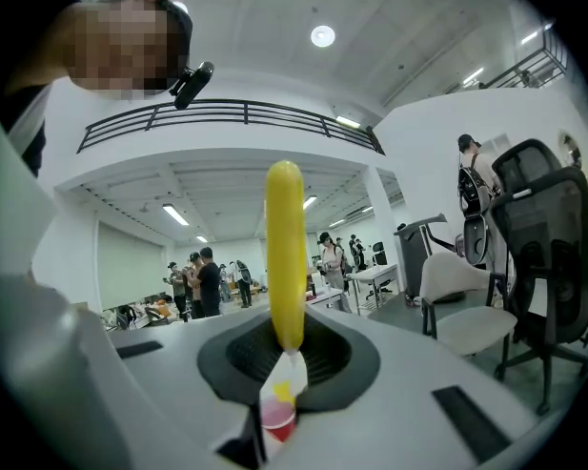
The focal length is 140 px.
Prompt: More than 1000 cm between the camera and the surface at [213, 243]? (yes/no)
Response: No.

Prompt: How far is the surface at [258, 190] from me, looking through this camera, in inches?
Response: 122.5 in.

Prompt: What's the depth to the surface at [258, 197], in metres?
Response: 3.472 m.

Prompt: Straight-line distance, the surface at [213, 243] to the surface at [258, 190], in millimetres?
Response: 3845 mm.

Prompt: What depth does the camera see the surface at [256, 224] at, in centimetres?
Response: 537.3 cm.

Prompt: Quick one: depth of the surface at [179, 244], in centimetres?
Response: 517.4 cm.

